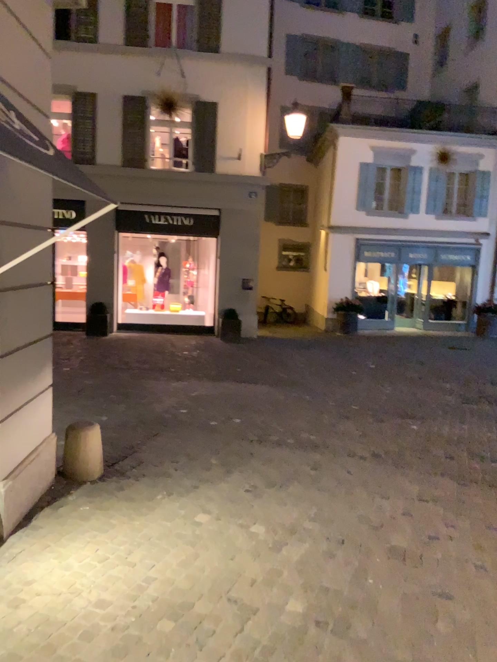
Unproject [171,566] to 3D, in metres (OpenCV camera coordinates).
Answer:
(-0.44, 1.40, 3.17)

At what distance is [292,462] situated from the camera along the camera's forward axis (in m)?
4.97

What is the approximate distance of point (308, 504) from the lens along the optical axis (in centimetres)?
416

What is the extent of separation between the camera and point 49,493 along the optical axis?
4.05 m

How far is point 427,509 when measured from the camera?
420 cm

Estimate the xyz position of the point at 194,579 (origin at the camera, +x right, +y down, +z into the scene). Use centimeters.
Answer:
(-30, 142, 305)

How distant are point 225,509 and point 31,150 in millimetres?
2832

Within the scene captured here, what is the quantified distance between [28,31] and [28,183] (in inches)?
37.7

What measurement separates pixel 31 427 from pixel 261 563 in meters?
1.83

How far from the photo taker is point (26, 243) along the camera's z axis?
3719 millimetres

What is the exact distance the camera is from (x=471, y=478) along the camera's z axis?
4.84m

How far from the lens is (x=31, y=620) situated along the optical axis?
2.61 m

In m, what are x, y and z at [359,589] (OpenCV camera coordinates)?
(0.62, 1.47, 3.05)

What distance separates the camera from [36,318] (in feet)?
12.7

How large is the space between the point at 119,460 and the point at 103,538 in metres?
1.38

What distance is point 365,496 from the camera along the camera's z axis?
4.36m

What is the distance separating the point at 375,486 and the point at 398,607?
1.70 m
